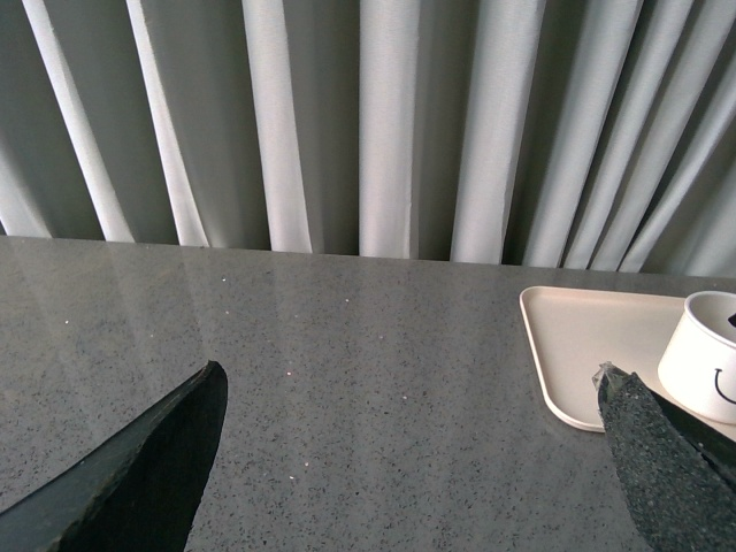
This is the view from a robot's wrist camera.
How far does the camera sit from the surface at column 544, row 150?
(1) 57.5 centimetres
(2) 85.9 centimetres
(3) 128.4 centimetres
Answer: 1
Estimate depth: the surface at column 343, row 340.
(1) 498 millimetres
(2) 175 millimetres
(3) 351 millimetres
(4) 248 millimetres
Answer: 1
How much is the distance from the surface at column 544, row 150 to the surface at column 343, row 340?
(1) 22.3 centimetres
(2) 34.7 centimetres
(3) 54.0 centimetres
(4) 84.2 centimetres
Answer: 2
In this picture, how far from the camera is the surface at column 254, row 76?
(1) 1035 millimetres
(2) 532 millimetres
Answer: 2
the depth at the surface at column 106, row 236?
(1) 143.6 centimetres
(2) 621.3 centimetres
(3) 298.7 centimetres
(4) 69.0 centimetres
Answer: 4
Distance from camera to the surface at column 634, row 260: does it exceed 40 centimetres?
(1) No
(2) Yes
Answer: 2
